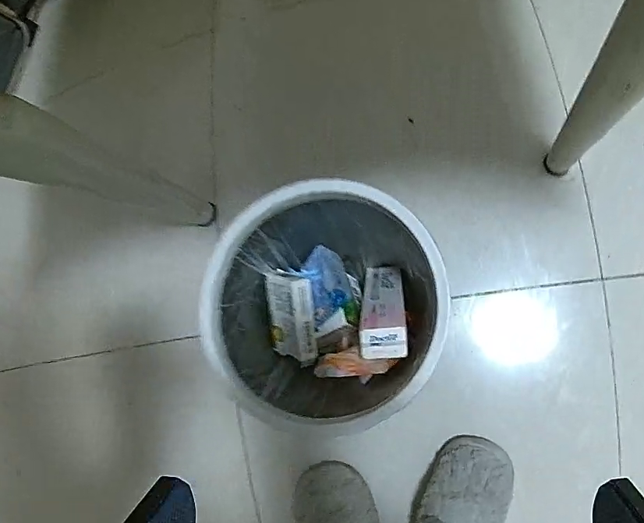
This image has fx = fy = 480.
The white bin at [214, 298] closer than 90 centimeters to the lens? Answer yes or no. yes
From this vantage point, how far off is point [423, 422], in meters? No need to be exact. Point [423, 422] sits about 0.65 meters away.
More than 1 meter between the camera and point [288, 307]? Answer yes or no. no
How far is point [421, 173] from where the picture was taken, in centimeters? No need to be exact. About 71 centimeters.
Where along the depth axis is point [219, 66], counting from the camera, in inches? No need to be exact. Depth: 32 inches.
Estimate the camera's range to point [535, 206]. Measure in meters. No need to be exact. About 0.66 meters.
